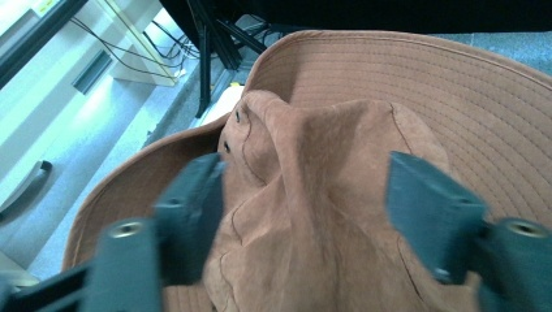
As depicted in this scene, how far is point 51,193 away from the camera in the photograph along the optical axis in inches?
59.33

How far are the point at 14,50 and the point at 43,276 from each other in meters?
1.016

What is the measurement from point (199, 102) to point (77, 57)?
0.532 m

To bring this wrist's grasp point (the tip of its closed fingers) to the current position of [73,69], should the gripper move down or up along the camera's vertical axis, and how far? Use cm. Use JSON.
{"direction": "up", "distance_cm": 37.0}

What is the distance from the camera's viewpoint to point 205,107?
1.436m

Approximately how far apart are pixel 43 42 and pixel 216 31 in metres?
0.681

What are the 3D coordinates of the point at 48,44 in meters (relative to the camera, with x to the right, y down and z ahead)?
(-0.872, -0.428, 1.075)

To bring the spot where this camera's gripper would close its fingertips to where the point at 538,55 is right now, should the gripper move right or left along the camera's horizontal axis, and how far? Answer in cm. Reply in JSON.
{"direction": "right", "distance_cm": 98.1}

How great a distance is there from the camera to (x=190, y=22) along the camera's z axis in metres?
1.282

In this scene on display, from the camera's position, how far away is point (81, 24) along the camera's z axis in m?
1.132

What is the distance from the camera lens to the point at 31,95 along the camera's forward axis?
1.087m

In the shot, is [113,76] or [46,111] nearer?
[46,111]

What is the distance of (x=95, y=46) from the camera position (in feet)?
3.969

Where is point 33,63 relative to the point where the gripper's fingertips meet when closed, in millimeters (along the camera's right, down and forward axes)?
(-924, -359, 942)

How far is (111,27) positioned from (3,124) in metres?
0.569

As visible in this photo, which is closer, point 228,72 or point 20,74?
point 20,74

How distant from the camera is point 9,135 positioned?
107.2 cm

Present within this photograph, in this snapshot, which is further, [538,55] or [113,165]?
[113,165]

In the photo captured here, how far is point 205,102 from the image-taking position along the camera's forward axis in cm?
142.0

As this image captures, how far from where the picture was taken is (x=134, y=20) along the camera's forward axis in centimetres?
132.2

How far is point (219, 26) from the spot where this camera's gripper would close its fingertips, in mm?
1363

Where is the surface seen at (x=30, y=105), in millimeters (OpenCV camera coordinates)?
(-957, -197, 1092)

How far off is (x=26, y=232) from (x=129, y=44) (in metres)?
1.076

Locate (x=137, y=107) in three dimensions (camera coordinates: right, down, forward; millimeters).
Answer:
(-821, -291, 1665)

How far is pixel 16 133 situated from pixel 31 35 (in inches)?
20.17
